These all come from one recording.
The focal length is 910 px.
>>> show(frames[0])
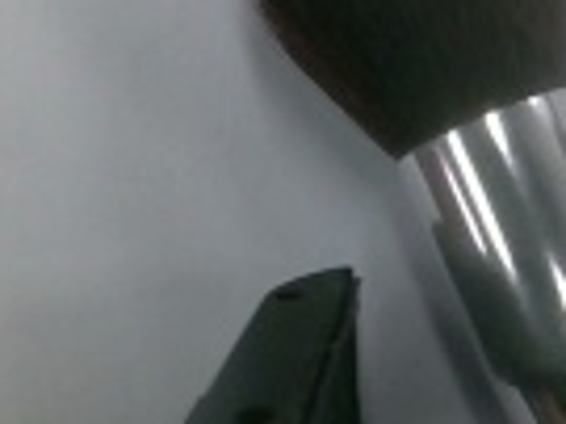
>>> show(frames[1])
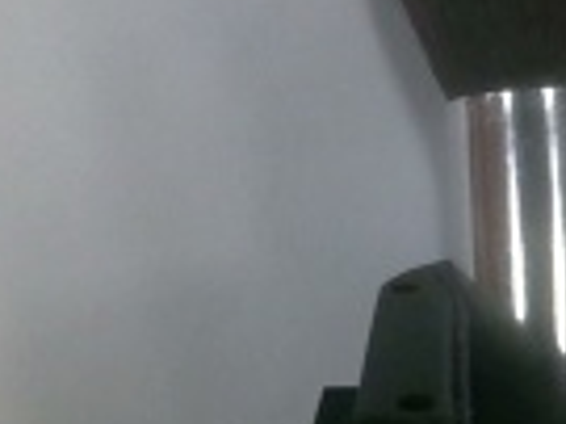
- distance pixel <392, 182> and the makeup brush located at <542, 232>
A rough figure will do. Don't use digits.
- three centimetres
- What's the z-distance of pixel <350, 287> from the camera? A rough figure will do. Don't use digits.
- eleven centimetres
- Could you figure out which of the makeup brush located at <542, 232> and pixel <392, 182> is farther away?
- pixel <392, 182>
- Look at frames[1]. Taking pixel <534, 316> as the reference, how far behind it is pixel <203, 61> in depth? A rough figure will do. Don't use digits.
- four centimetres
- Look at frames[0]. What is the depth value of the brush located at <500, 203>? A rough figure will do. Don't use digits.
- nine centimetres
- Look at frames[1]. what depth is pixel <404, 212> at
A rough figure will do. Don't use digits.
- eleven centimetres
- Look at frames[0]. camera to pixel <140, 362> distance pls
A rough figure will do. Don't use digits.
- eleven centimetres
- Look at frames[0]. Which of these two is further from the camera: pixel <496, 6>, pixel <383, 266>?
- pixel <383, 266>
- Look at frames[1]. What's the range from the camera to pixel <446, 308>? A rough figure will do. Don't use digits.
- eight centimetres
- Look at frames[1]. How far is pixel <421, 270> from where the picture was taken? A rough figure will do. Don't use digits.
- ten centimetres
